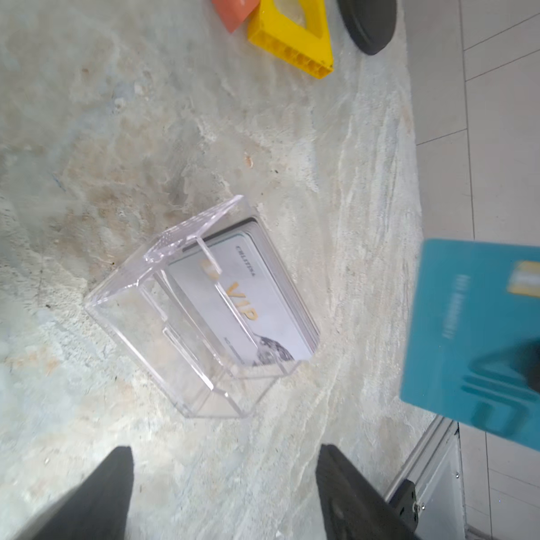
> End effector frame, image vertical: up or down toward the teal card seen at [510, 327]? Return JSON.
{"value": "up"}
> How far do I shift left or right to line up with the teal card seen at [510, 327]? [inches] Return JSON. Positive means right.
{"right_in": 4.8}
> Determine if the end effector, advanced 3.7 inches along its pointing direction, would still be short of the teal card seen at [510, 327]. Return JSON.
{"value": false}
